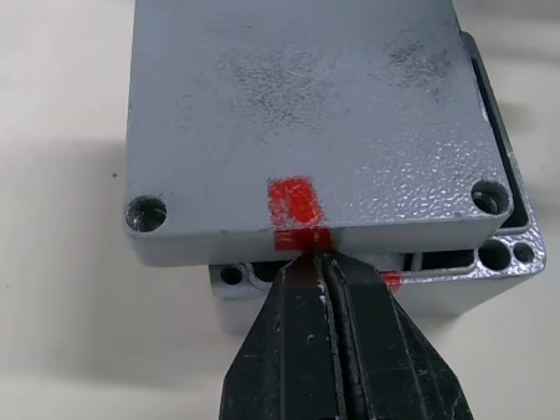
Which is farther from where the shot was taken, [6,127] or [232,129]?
[6,127]

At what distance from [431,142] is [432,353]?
0.155 ft

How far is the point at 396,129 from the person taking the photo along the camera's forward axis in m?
0.100

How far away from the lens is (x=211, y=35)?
0.108m

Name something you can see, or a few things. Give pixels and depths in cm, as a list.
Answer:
- lid (298,107): 10.1 cm

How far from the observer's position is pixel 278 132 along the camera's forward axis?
3.87 inches

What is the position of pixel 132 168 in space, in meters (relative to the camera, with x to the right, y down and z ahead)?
(-0.028, -0.008, 0.093)

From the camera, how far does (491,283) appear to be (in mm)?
114

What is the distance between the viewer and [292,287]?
3.23 inches

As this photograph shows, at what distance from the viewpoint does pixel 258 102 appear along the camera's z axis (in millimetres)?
101

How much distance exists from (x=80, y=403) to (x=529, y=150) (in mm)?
166

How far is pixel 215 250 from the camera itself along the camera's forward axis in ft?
0.308

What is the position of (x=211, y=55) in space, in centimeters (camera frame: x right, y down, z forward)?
(-1.5, -3.3, 10.6)

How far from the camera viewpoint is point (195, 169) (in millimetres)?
93

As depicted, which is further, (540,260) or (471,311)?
(471,311)

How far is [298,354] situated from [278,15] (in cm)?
7.9

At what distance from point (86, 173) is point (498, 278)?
124 mm

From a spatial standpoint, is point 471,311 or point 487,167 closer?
point 487,167
